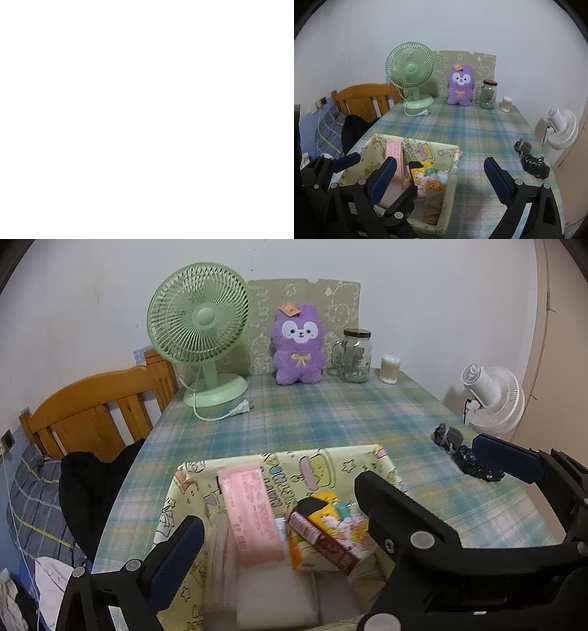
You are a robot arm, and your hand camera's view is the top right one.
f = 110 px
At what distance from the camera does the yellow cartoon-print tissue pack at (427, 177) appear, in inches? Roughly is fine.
approx. 7 in
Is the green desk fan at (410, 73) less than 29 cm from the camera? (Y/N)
N
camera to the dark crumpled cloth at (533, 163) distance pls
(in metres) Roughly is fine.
approx. 0.22 m
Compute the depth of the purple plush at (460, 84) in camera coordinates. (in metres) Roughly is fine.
approx. 0.52 m
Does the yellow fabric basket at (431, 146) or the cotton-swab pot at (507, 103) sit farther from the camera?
the cotton-swab pot
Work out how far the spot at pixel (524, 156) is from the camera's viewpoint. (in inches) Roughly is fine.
approx. 10 in
